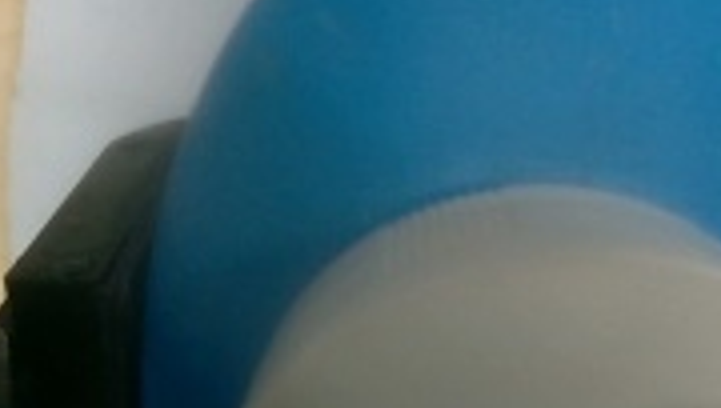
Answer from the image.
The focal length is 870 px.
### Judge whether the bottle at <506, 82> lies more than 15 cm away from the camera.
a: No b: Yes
a: No

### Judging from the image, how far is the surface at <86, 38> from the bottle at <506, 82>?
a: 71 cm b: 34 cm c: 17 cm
b: 34 cm

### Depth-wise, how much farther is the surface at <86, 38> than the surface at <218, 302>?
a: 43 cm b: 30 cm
b: 30 cm

